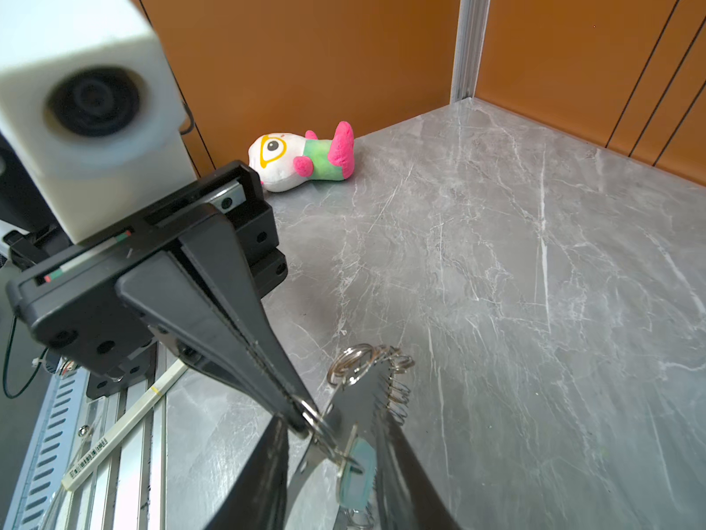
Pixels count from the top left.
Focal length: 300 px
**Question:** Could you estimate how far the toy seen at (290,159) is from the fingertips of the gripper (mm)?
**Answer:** 446

